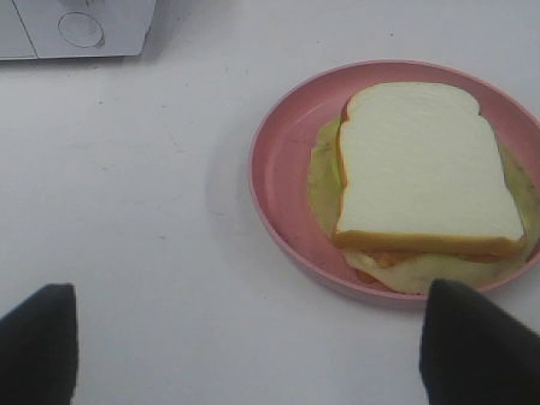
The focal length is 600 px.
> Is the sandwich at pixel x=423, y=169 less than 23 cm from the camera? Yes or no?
No
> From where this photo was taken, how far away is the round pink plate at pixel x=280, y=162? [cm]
I'd estimate 45.0 cm.
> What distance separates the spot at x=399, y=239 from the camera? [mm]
Its depth is about 360 mm.
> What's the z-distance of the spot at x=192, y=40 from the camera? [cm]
It's roughly 55.2 cm from the lens.
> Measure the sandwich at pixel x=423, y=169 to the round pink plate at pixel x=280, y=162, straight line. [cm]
Just about 11.2 cm.
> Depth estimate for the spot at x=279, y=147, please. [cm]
The spot at x=279, y=147 sits about 45.5 cm away.
